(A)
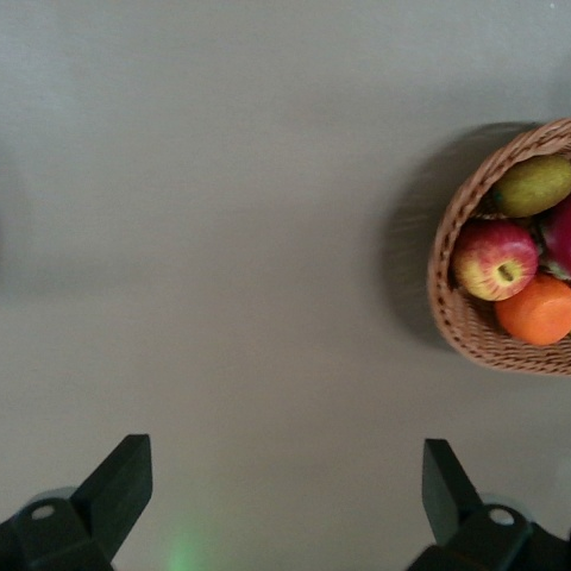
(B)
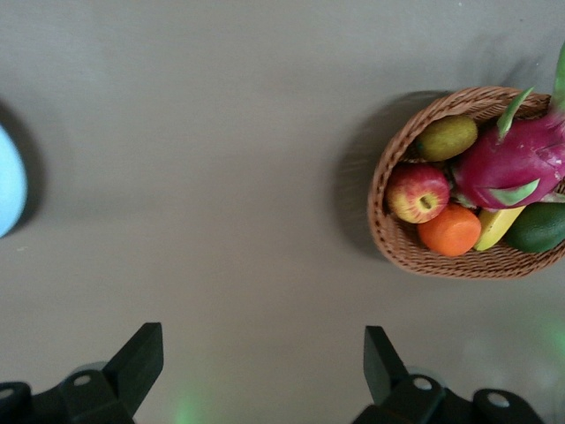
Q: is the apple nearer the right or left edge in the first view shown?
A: right
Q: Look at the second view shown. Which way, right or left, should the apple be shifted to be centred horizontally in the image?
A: left
